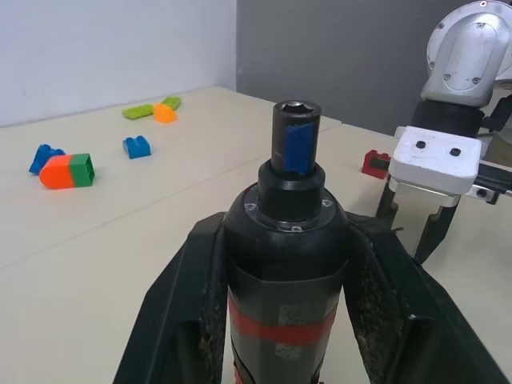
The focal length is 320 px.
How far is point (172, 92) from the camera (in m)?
0.734
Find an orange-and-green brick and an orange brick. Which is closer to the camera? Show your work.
Orange-and-green brick: at (66, 171), depth ~ 35.6 cm
Orange brick: at (164, 114), depth ~ 57.0 cm
Comparison: 35.6 < 57.0
Answer: orange-and-green brick
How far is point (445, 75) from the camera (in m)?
0.226
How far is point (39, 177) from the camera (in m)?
0.353
